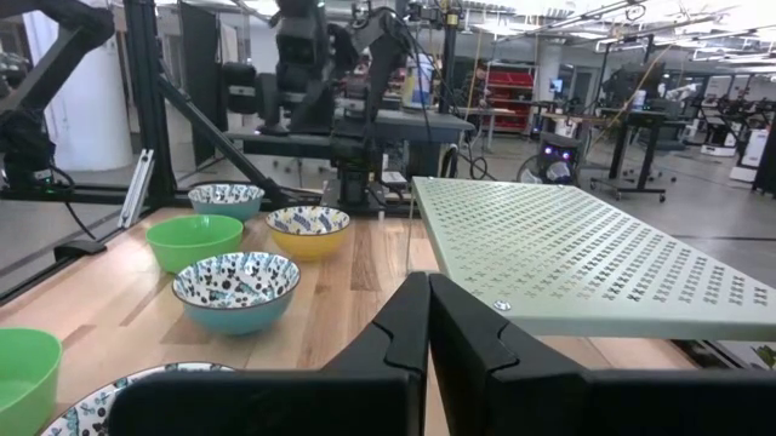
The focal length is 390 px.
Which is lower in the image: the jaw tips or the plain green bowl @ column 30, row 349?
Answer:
the plain green bowl @ column 30, row 349
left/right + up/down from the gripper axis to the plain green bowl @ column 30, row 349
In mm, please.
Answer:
left 292 mm, down 146 mm
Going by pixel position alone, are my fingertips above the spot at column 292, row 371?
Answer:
yes
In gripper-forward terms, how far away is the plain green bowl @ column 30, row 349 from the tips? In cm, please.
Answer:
15.5 cm
